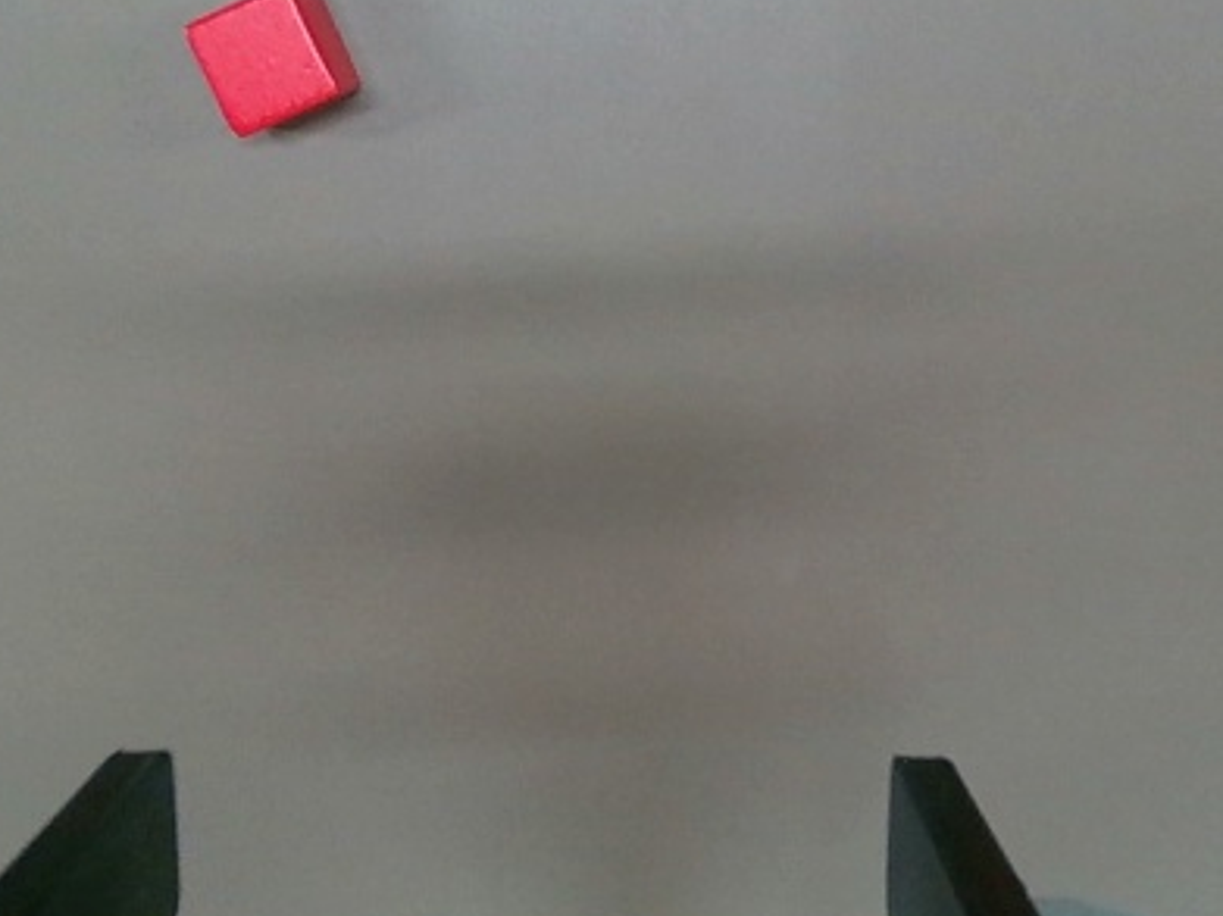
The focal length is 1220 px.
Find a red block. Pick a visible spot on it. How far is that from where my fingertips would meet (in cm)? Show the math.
Where the fingertips would meet: at (537, 784), depth ≈ 16.4 cm
Red block: at (273, 60), depth ≈ 49.3 cm
Ahead = object depth - fingertip depth = 49.3 - 16.4 = 32.9 cm
Right of the fingertips ≈ -12.8 cm
Down from the fingertips ≈ -17.0 cm
Distance = sqrt(ahead^2 + right^2 + down^2) = sqrt(32.9^2 + (-12.8)^2 + (-17.0)^2) = 39.2 cm
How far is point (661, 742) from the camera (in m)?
0.626
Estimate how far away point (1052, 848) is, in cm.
64.5
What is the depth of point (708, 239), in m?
0.562
